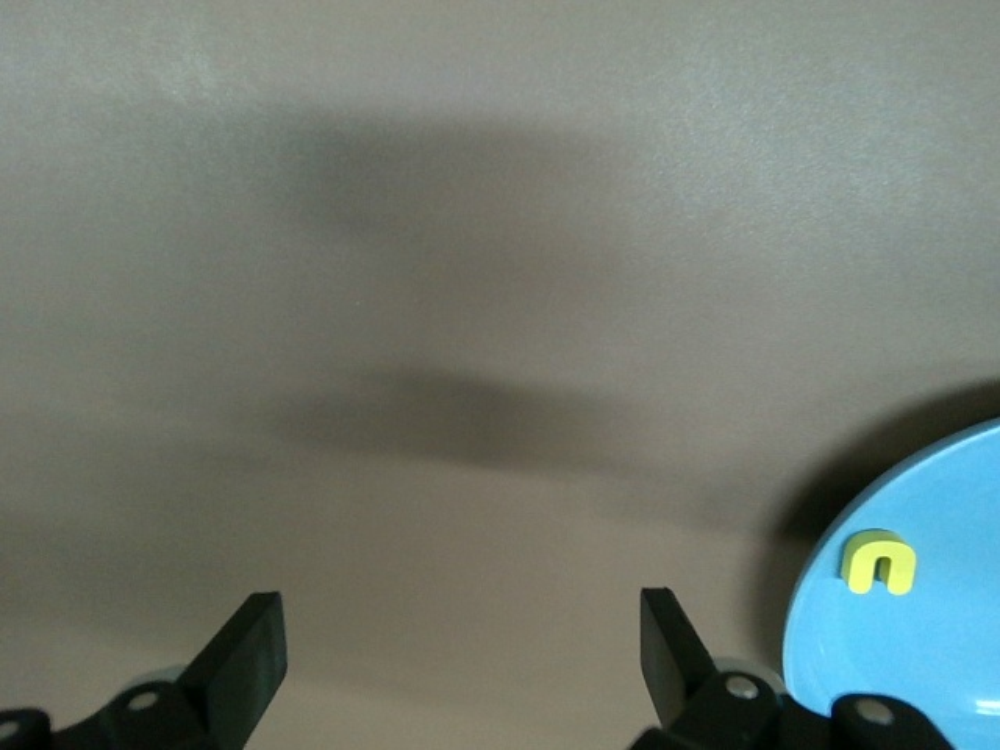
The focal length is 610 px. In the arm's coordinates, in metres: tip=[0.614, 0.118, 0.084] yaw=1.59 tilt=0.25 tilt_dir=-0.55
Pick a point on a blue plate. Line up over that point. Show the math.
Blue plate: at (939, 657)
Going straight down, the gripper lands at: (504, 455)
Gap right in the image ≈ 0.180 m
Gap up in the image ≈ -0.083 m
Image right, in the arm's axes = (cos(yaw), sin(yaw)) = (cos(1.59), sin(1.59)) = (-0.019, 1.000)
Image up, in the arm's axes = (-sin(yaw), cos(yaw)) = (-1.000, -0.019)
Move = gap right × image right + gap up × image up = 0.180 × (-0.019, 1.000) + (-0.083) × (-1.000, -0.019) = (0.080, 0.182) m
New position = tip + move = (0.614, 0.118) + (0.080, 0.182) = (0.694, 0.300) m
Length of the move = √(0.080² + 0.182²) = 0.199 m
Lined up before the move (within 0.02 m)? 0.199 ≥ 0.02, so no
